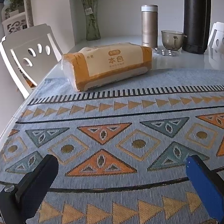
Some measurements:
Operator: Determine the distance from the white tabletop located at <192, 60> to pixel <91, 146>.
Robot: 477 mm
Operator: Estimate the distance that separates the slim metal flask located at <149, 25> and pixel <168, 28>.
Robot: 463 mm
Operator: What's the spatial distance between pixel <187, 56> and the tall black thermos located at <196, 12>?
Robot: 198 mm
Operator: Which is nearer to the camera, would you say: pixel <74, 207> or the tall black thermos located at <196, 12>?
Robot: pixel <74, 207>
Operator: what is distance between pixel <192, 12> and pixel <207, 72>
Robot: 295 mm
